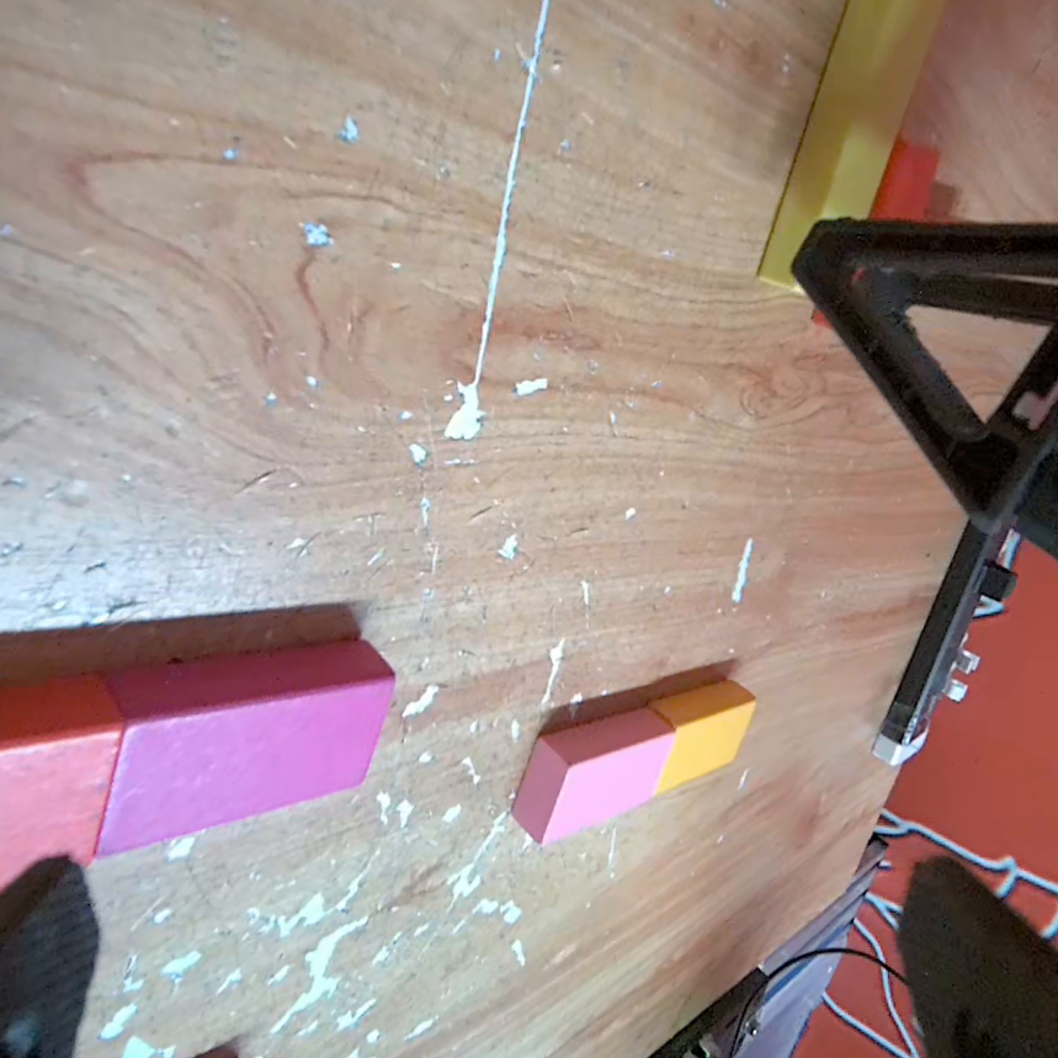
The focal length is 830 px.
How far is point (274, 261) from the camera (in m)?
0.147
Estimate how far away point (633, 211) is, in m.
0.205
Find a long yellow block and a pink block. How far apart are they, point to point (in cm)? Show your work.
Long yellow block: at (893, 9), depth: about 22.5 cm
Pink block: at (253, 733), depth: about 16.3 cm
Gap in the image plane: about 22.5 cm
Depth gap = 22.5 - 16.3 = 6.2 cm
Total distance = sqrt(gap in the image plane^2 + depth gap^2) = sqrt(22.5^2 + 6.2^2) = 23.3 cm
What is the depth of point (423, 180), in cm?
16.1
